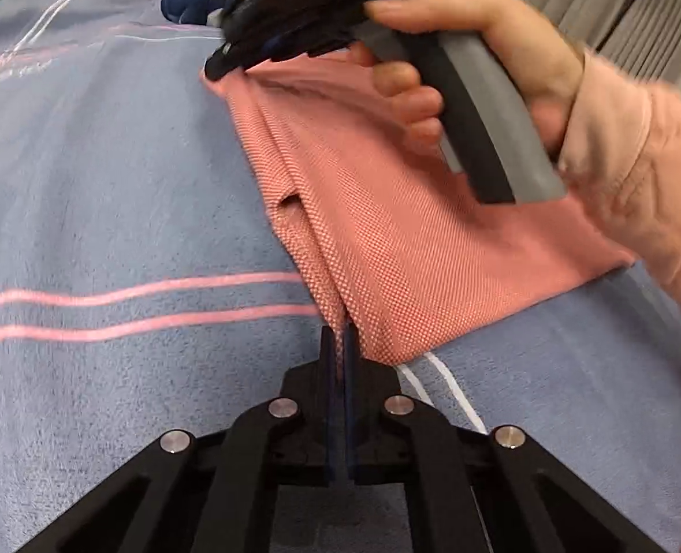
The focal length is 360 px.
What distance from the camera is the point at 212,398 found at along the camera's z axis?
0.329 ft

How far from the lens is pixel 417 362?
12.9 cm

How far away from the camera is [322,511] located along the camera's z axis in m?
0.089

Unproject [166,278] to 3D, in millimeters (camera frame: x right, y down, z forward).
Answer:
(-64, 2, 119)

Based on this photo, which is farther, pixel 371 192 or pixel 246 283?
pixel 371 192

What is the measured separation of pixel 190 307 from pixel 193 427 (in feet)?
0.138

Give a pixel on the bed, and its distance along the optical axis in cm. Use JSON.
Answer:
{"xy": [86, 219], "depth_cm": 12.0}

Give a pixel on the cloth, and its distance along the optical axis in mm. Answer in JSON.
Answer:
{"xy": [404, 242], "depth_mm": 154}

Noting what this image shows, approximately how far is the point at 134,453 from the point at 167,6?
483mm

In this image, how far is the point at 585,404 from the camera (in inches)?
5.68

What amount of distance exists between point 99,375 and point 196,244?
0.064 metres

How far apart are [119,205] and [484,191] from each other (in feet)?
0.516

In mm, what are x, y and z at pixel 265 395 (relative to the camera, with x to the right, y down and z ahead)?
(-24, 38, 106)

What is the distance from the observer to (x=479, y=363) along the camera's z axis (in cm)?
13.9

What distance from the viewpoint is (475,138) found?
0.427 ft

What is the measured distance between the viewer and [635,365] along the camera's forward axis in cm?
17.9

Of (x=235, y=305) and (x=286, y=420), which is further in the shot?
(x=235, y=305)

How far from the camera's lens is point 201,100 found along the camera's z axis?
0.191 meters

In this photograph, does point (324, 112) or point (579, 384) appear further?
point (324, 112)
